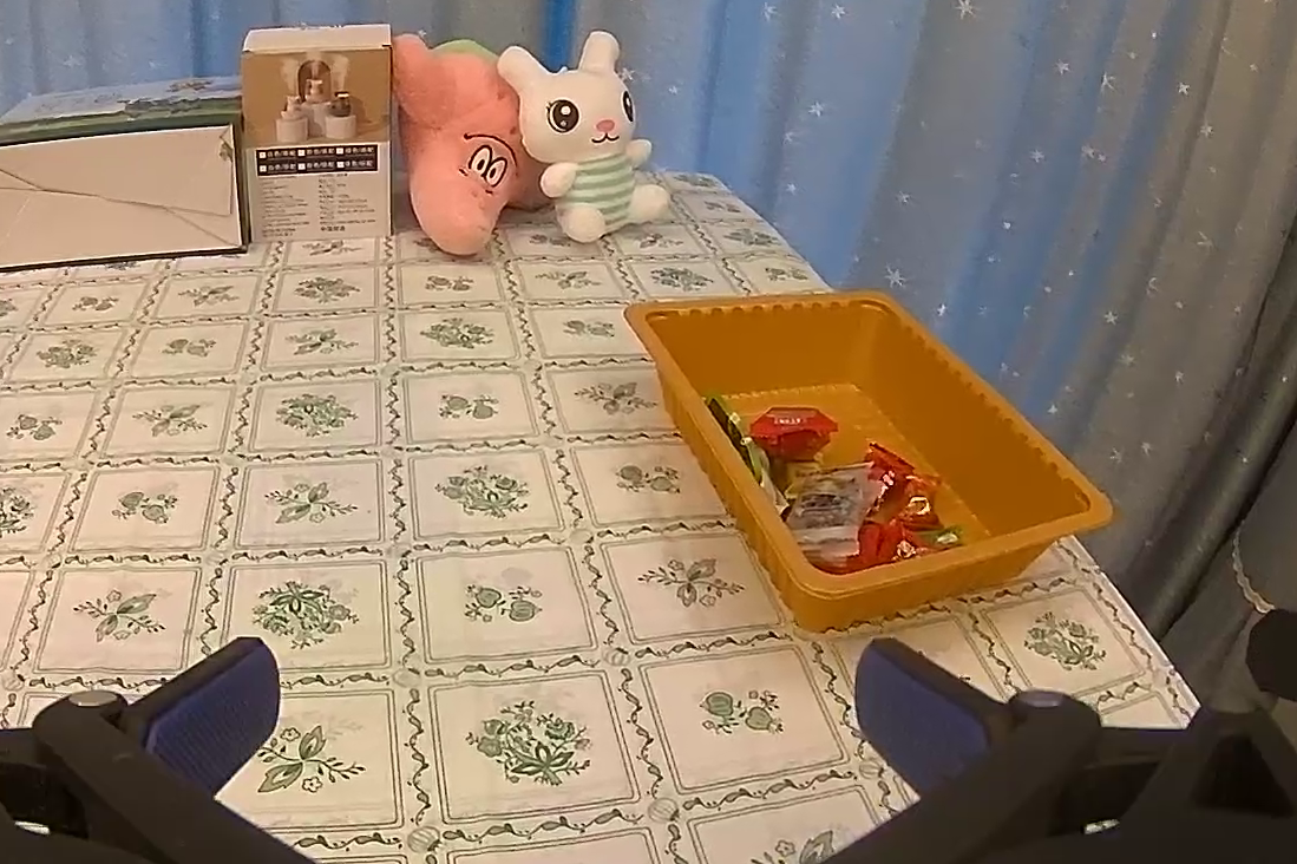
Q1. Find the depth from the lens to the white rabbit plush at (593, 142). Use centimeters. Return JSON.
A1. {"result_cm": 77.0}

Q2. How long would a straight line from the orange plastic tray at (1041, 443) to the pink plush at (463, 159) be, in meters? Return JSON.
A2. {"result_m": 0.547}

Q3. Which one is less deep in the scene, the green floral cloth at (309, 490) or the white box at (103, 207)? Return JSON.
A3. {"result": "green floral cloth"}

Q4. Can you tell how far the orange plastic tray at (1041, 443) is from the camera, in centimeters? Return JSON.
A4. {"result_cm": 49.1}

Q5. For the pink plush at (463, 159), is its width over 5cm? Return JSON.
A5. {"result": true}

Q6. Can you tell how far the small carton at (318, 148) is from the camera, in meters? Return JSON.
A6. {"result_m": 0.744}

